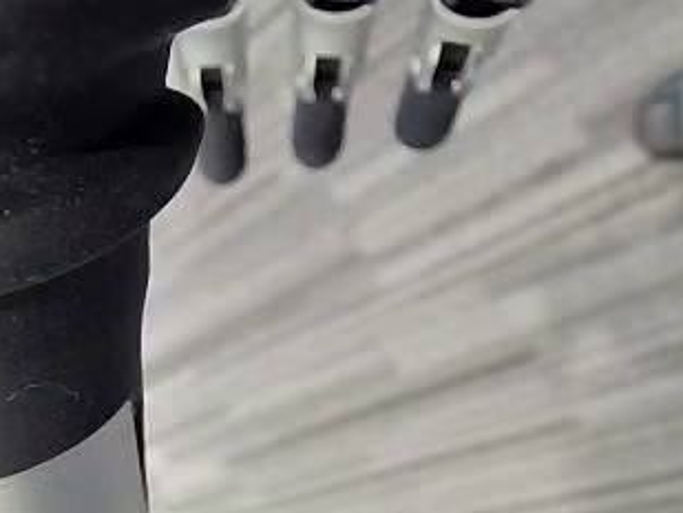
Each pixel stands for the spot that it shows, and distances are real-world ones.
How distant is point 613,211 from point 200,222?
0.450 metres

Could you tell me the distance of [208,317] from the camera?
831 millimetres

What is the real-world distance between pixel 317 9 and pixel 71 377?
90 millimetres

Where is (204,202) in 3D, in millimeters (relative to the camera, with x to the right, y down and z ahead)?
(-166, -66, 785)

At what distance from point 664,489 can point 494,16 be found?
23.18 inches

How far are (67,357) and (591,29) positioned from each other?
559mm

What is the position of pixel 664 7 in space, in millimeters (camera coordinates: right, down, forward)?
(233, -183, 515)

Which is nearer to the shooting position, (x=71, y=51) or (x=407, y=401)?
(x=71, y=51)

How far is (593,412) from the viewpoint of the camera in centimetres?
62.8

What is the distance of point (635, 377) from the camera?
60.2 cm

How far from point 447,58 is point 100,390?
128 mm

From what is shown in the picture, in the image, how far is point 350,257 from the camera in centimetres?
70.5

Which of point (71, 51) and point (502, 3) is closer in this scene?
point (71, 51)

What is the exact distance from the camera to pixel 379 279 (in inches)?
27.37

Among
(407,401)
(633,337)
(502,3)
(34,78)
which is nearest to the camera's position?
(34,78)

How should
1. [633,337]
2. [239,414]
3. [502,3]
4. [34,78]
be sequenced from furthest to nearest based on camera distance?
[239,414] > [633,337] > [502,3] > [34,78]

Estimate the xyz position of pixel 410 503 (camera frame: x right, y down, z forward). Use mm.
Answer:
(72, 270, 758)

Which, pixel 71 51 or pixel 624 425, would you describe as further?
pixel 624 425

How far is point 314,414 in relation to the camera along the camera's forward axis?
0.790 m

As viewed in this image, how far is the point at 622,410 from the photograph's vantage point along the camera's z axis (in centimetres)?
61.5

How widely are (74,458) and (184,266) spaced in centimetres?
78.2

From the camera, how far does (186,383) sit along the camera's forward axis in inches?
34.81

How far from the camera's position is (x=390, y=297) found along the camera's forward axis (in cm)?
69.5
